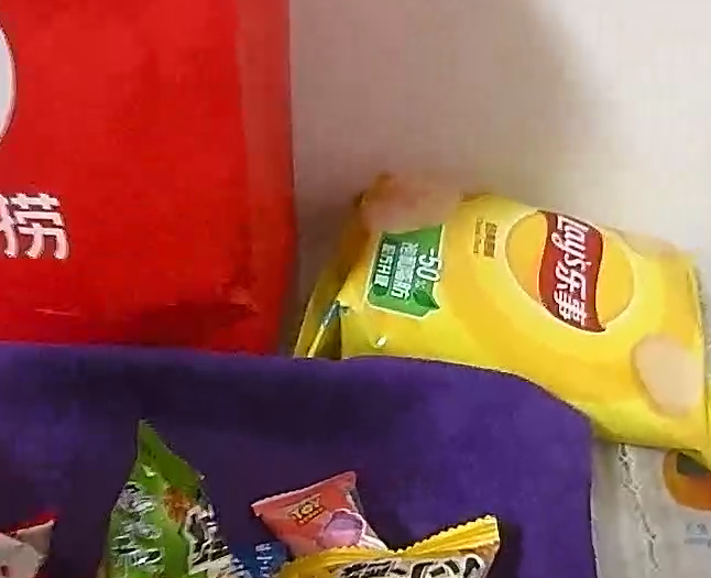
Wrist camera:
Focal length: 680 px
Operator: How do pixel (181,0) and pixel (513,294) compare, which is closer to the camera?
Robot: pixel (181,0)
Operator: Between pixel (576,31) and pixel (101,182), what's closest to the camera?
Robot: pixel (101,182)
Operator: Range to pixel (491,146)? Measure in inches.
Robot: about 12.7 inches
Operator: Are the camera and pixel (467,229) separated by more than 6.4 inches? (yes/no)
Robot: yes
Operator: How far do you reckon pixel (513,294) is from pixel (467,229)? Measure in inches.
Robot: about 1.4 inches
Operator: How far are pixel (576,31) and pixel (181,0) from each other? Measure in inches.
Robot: about 7.5 inches
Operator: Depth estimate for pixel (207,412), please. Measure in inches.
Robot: about 9.8 inches
